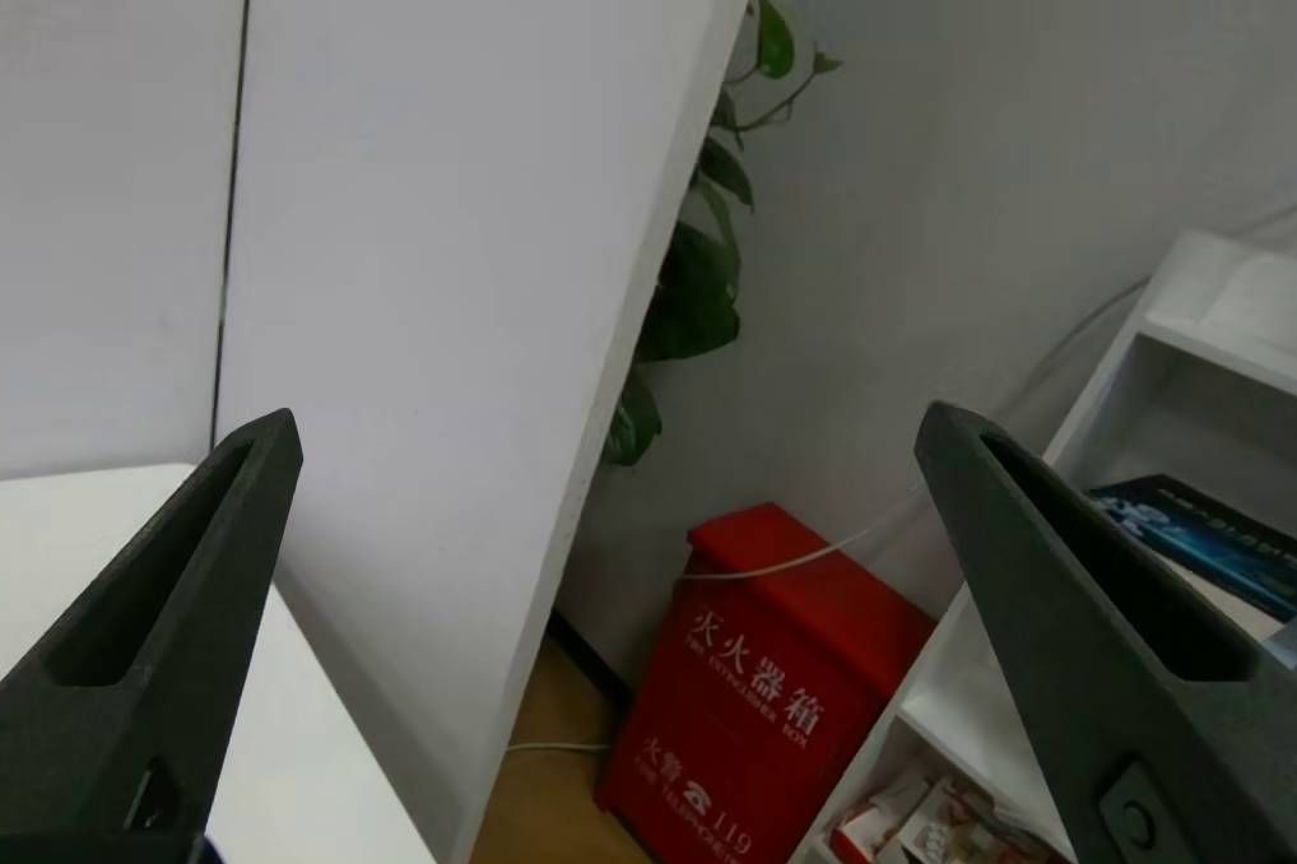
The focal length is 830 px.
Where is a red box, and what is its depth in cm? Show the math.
Position in the image: (786, 648)
Opposite edges: (654, 655), (841, 773)
Span in the image = √((841 − 654)² + (773 − 655)²) = 221 px
Real span ≈ 31.8 cm
Depth = focal length × real span / span in the image = 830 × 31.8 / 221 = 119.4 cm
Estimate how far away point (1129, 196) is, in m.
0.87
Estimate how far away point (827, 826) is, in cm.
108.1
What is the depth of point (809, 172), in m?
1.16
